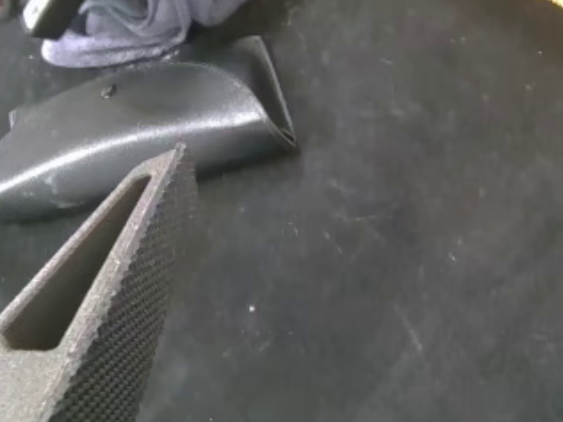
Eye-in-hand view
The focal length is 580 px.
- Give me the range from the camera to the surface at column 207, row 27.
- 350 millimeters.
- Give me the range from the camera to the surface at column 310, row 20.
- 330 millimeters.
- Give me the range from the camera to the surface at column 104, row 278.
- 101 millimeters.
